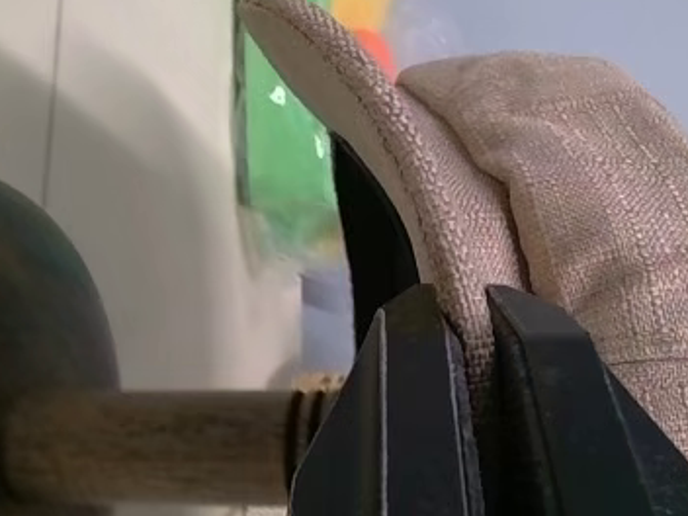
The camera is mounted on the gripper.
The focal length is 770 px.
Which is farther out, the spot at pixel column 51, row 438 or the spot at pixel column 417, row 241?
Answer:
the spot at pixel column 51, row 438
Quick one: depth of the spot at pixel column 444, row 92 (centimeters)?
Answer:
about 14.4 centimetres
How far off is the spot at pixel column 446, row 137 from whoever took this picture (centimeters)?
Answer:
about 12.9 centimetres
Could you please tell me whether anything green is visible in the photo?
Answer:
Yes, there is.
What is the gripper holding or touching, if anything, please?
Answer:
The gripper is pinching the edge of a beige-pink woven fabric item.
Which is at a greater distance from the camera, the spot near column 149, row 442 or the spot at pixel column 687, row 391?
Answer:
the spot near column 149, row 442
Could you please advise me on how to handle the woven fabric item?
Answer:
Please grip it gently by its edge and lift slowly so the fabric doesn't snag or pull on anything nearby.
